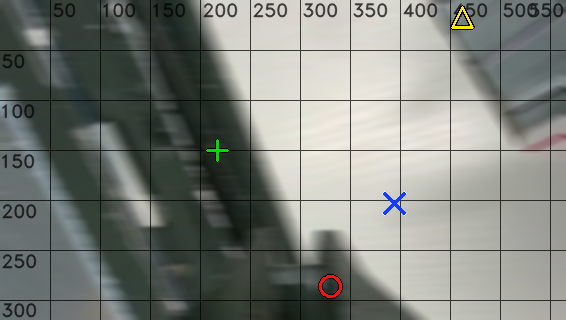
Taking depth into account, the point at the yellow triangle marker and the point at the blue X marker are 9.1cm apart.
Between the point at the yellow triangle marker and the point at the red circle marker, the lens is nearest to the point at the red circle marker.
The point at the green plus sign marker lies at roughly 28.3cm from the camera.
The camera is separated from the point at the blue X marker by 24.5cm.
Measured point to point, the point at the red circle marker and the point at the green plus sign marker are 19.0cm apart.
